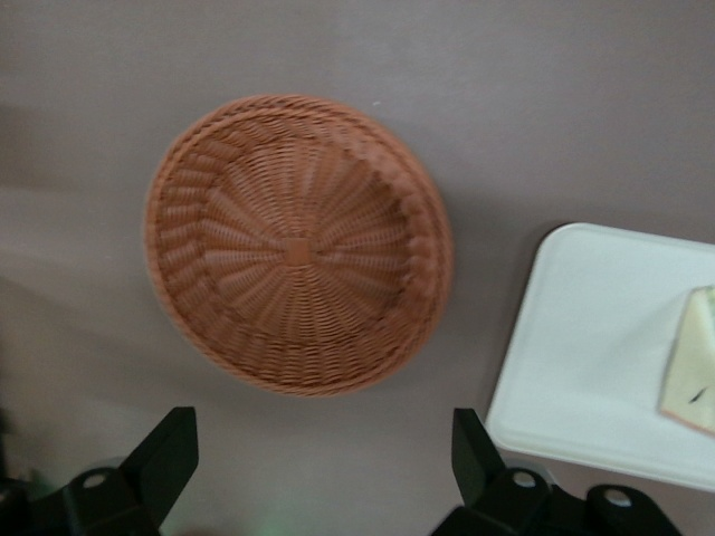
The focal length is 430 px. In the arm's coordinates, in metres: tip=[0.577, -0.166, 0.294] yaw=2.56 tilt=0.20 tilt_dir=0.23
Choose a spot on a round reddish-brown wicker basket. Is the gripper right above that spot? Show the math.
Round reddish-brown wicker basket: pixel (298, 239)
Spot straight below the gripper: (385, 241)
Error right in the picture ≈ -0.088 m
Error up in the picture ≈ -0.001 m
Picture right, in the arm's axes = (cos(yaw), sin(yaw)) = (cos(2.56), sin(2.56)) = (-0.836, 0.549)
Picture up, in the arm's axes = (-sin(yaw), cos(yaw)) = (-0.549, -0.836)
Move = error right * picture right + error up * picture up = -0.088 * (-0.836, 0.549) + (-0.001) * (-0.549, -0.836) = (0.074, -0.047) m
New position = tip + move = (0.577, -0.166) + (0.074, -0.047) = (0.651, -0.213) m
Length of the move = sqrt(0.074^2 + (-0.047)^2) = 0.088 m
Lined up (within 0.02 m)? 0.088 >= 0.02, so no
